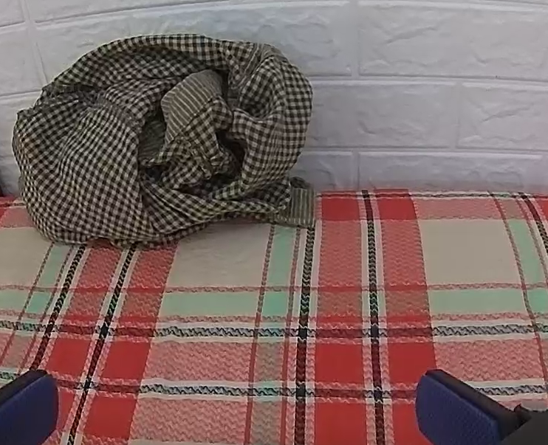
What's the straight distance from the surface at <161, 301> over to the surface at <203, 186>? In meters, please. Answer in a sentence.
The surface at <203, 186> lies at a distance from the surface at <161, 301> of about 0.093 m.
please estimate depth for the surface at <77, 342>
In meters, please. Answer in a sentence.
From where the picture was taken, the surface at <77, 342> is about 0.393 m away.
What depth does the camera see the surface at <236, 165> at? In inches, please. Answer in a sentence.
The surface at <236, 165> is at a depth of 16.4 in.
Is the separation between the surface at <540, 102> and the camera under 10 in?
no
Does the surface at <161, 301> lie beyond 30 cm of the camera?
yes
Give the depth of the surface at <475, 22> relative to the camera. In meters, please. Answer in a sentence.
The camera sees the surface at <475, 22> at a depth of 0.432 m.
